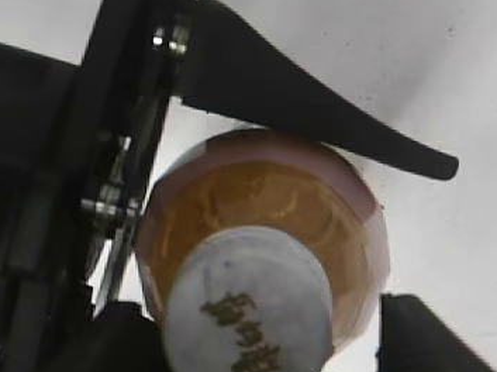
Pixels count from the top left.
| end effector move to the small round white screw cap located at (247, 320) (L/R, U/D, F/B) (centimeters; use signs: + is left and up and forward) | +0, +1, -1 |
